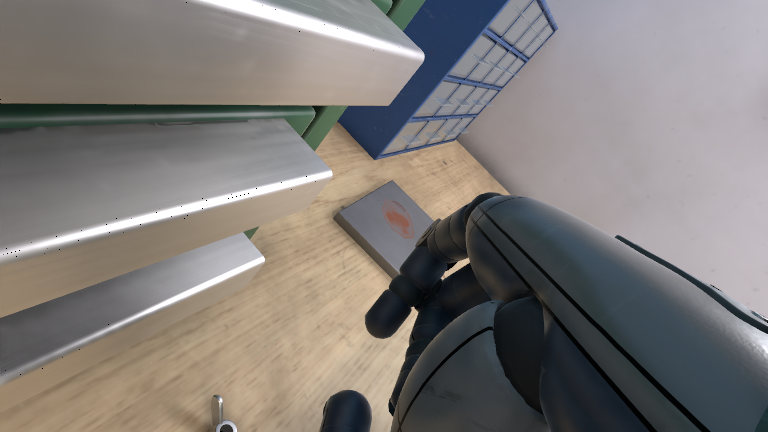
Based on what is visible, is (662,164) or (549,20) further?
(662,164)

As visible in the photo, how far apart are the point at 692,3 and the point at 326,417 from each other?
0.971 metres

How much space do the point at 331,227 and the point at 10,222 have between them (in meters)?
0.355

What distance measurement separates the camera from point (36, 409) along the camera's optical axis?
19.5 centimetres

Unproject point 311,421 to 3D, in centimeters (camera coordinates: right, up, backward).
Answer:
(-4.7, -13.3, -27.7)

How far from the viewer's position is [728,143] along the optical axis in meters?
0.798

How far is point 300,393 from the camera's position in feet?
0.939

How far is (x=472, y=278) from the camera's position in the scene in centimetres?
15.1

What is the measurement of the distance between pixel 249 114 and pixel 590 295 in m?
0.140

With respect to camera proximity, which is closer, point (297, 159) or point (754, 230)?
point (297, 159)

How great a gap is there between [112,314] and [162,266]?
2.8cm

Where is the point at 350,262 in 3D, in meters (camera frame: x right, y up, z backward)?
(-0.033, -0.045, -0.419)

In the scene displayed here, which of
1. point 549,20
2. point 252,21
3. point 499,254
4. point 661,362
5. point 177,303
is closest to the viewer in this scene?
point 661,362

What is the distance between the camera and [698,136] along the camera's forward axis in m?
0.815

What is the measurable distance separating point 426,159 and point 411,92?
0.688 feet

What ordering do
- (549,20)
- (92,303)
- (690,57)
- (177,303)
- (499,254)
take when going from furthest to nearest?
(690,57), (549,20), (177,303), (92,303), (499,254)

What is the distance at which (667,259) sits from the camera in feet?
2.896

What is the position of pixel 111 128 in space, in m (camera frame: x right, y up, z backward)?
(-0.076, 0.024, -0.119)

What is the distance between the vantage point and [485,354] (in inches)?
3.09

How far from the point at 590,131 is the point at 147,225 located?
0.941 m

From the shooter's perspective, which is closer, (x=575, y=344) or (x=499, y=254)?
(x=575, y=344)

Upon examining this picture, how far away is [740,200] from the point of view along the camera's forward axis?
0.809m

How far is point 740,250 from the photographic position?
826 millimetres
